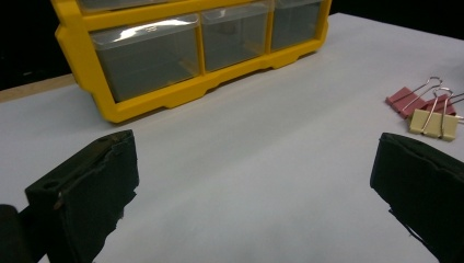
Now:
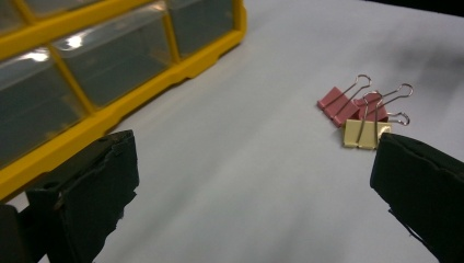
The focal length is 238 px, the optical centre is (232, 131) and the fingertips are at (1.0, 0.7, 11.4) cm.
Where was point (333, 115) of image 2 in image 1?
[400, 109]
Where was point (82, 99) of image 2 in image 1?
[201, 60]
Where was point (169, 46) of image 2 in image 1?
[265, 38]
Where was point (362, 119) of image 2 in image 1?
[430, 112]
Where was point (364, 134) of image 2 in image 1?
[431, 123]
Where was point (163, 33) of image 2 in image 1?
[264, 26]
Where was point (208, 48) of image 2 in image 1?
[293, 48]
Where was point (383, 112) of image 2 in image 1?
[451, 109]
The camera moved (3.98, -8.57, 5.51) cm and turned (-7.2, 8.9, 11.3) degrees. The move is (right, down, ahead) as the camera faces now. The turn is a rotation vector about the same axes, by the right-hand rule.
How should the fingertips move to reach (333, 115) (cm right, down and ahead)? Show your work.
Match in image 1: (400, 109)
Lens distortion: small
With the camera's turn undone = (400, 109) rotated by (7.2, -8.9, -11.3) degrees = (344, 54)
Parallax in y = 54 - 115 = -61 px
Pixels from centre = 54 - 131 = -77 px
Depth = (focal length * move down - pixels from centre * move ahead) / parallax = (238 * (-8.57) - (-77) * 5.51) / (-61) = (-2039.66 - (-424.27)) / (-61) = -1615.39 / (-61) = 26.5 cm
Right of the camera = (x - centre x) * depth / focal length = (333 - 232) * 26.5 / 238 = 11.2 cm
Down from the camera = (y - centre y) * depth / focal length = (115 - 131) * 26.5 / 238 = -1.8 cm
From the fingertips = (right, down, depth) - fingertips = (11.2, -1.8, 26.5) - (1.0, 0.7, 11.4) = (10.2, -2.5, 15.1) cm
Between the fingers? no
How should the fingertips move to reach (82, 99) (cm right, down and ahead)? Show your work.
Match in image 1: (201, 60)
Lens distortion: small
With the camera's turn undone = (201, 60) rotated by (7.2, -8.9, -11.3) degrees = (142, 35)
Parallax in y = 35 - 99 = -64 px
Pixels from centre = 35 - 131 = -96 px
Depth = (focal length * move down - pixels from centre * move ahead) / parallax = (238 * (-8.57) - (-96) * 5.51) / (-64) = (-2039.66 - (-528.96)) / (-64) = -1510.7 / (-64) = 23.6 cm
Right of the camera ~ -15.0 cm
Down from the camera ~ -3.3 cm
From the fingertips = (right, down, depth) - fingertips = (-15.0, -3.3, 23.6) - (1.0, 0.7, 11.4) = (-16.0, -4.0, 12.2) cm
Between the fingers? no
